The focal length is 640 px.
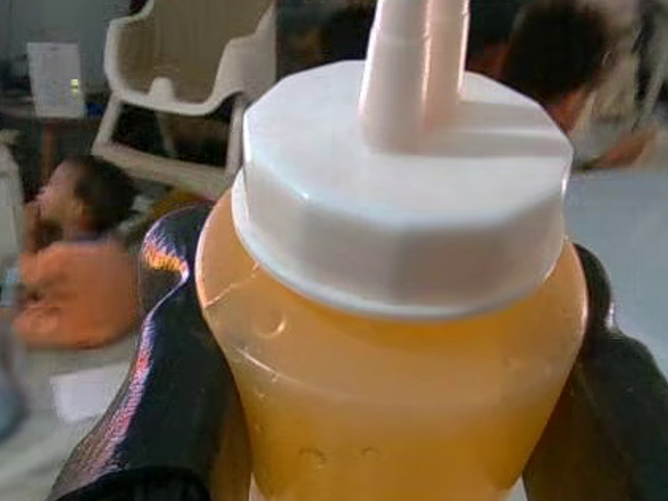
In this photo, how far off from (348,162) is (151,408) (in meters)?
0.029

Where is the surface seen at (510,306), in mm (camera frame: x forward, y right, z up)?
(63, 17, -6)

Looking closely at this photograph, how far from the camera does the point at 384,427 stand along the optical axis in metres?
0.062

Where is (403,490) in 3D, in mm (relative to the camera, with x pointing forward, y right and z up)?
(70, 8, -27)

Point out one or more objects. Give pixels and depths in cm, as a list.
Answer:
- orange bottle (387, 376): 6.1 cm
- white cap (403, 194): 5.7 cm

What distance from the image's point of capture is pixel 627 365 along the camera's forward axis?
0.067m

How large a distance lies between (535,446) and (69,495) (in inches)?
2.07

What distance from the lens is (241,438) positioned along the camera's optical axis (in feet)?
0.226

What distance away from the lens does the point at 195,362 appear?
0.064m

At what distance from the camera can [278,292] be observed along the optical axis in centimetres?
6.4

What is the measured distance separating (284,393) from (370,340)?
1.0 centimetres

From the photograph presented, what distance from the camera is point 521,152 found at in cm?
6.3

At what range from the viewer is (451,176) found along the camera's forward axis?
0.195ft

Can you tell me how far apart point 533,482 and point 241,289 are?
0.046 m

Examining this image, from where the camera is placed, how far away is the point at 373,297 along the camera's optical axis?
5.8 cm
